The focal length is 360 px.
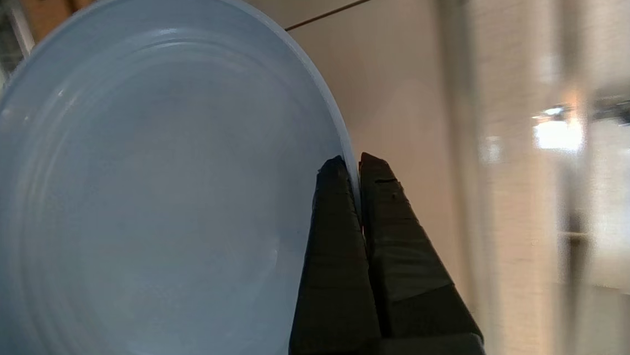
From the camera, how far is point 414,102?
0.316 meters

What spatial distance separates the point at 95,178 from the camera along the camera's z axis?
0.177 m

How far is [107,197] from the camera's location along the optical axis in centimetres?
17.7

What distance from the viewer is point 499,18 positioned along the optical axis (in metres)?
0.232

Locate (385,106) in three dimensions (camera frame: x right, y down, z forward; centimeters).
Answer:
(6.6, -6.7, 33.8)

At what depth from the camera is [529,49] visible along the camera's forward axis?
22.6 cm

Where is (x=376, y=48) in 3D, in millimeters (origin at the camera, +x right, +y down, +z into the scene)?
(56, -115, 322)

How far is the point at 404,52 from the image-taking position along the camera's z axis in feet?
1.002

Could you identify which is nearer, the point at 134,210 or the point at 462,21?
the point at 134,210

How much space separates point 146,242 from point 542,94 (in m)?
0.251

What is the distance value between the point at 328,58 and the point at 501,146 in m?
0.188

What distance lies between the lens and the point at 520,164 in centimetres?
25.5

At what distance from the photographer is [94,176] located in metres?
0.177

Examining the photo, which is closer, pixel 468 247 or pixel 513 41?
pixel 513 41

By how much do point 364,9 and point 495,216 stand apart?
20.9cm

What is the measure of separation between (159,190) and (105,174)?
2.9 centimetres
